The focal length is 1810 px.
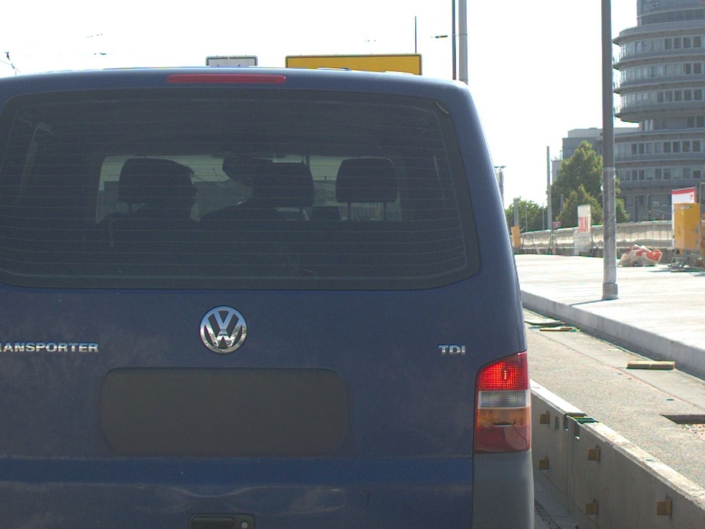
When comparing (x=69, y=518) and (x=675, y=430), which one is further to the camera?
(x=675, y=430)

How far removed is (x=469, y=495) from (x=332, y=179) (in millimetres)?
954

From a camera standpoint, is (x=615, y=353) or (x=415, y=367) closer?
(x=415, y=367)

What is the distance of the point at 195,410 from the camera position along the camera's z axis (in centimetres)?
503

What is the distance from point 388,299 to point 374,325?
85 millimetres

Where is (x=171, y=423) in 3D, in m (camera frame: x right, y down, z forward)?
(-0.51, 0.44, 5.06)

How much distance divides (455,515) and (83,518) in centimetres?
103

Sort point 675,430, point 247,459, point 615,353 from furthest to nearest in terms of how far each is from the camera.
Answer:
1. point 615,353
2. point 675,430
3. point 247,459

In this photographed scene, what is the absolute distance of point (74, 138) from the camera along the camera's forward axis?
500 centimetres

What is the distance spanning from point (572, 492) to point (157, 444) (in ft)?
15.1

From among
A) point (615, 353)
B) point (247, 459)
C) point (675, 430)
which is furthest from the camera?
point (615, 353)

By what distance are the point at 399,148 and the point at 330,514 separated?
1.01 meters

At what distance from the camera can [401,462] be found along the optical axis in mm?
5038

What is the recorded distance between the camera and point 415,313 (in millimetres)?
5052

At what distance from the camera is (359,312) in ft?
16.5

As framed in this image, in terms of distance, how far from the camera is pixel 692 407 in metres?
14.7

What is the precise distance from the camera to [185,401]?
16.3 ft

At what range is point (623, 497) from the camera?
7.97 m

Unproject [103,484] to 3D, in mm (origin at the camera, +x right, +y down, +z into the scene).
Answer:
(-688, 604, 4985)

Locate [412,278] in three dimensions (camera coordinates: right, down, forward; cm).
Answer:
(17, 4, 502)

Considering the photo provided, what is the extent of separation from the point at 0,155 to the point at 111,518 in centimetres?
107

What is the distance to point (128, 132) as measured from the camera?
504cm
